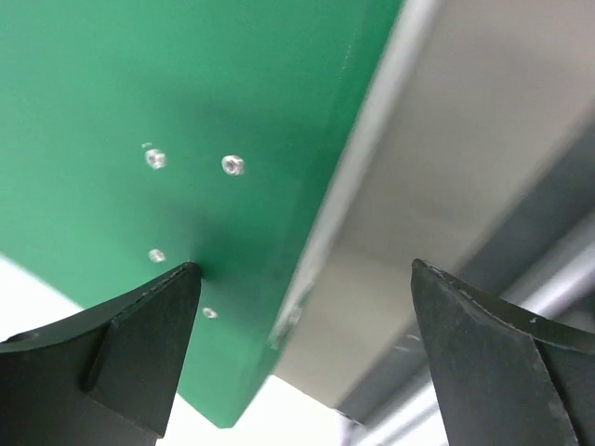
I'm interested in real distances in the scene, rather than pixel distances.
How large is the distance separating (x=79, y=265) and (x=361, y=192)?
0.531 ft

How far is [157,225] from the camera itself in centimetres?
14.7

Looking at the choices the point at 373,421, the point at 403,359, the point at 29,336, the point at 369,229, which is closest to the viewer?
the point at 29,336

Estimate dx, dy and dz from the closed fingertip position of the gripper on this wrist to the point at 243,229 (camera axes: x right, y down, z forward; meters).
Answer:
(-0.021, -0.017, -0.024)

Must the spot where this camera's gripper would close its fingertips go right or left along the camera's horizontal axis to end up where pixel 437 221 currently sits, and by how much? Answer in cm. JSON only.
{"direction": "right", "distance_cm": 6.5}

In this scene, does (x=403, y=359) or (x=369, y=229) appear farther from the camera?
(x=403, y=359)

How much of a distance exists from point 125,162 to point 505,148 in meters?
0.150

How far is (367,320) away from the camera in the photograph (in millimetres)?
235

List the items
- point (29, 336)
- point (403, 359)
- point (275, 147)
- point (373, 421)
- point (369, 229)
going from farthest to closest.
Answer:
point (373, 421) > point (403, 359) > point (369, 229) > point (275, 147) > point (29, 336)

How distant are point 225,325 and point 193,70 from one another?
0.357 feet

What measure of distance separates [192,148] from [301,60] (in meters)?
0.048

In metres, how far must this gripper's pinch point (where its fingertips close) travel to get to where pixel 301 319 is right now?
0.123

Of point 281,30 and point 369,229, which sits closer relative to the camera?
point 281,30

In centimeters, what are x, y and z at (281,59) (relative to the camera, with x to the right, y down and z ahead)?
(-0.5, -4.0, 8.9)

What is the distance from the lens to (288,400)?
36.6cm

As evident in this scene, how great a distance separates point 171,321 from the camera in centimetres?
11.9

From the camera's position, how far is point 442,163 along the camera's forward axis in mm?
160

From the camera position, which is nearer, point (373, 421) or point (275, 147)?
point (275, 147)

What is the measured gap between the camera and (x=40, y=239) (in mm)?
210

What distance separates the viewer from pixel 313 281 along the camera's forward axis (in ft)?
0.762

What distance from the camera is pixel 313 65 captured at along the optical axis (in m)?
0.086

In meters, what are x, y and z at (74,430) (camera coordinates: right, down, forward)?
(-0.047, 0.043, 0.074)

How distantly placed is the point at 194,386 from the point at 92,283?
3.33 inches

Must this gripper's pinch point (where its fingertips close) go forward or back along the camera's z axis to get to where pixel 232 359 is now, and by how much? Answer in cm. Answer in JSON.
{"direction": "forward", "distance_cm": 2.8}

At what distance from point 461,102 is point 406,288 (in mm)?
107

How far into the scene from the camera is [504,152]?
14.7cm

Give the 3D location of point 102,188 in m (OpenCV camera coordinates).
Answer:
(-0.084, -0.015, 0.152)
